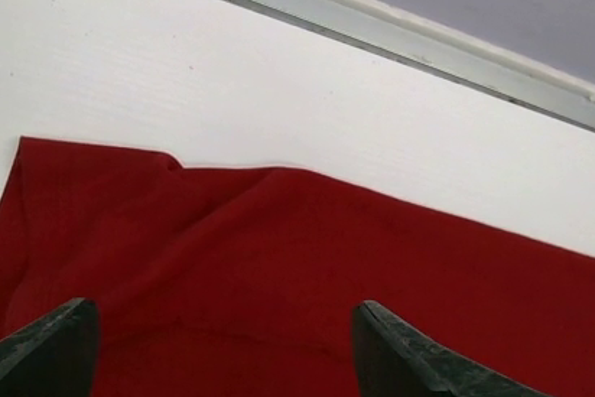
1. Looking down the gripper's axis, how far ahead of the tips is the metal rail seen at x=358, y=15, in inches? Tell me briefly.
10.9 inches forward.
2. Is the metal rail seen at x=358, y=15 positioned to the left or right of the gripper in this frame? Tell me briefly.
Going by the photo, right.
